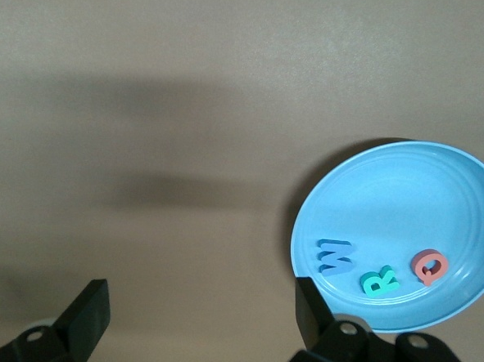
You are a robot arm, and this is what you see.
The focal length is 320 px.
The image puts the blue plate seen at (452, 182) at a depth of 28.7 cm.
Compared with the fingertips, the blue plate seen at (452, 182) sits off to the side by 22.1 cm right.
The gripper's vertical error to the blue plate seen at (452, 182), expressed in its own frame, is 3.1 cm up.
